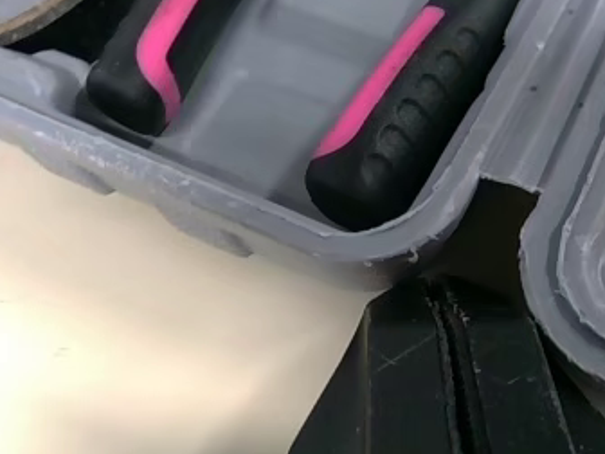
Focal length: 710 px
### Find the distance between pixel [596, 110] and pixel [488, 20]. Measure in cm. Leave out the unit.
2.0

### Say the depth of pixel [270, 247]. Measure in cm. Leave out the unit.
9.0

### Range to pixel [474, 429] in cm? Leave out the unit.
6.1

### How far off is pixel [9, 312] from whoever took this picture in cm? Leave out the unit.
11.2

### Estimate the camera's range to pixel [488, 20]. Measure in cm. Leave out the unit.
9.4

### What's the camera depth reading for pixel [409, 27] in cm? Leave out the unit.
9.6

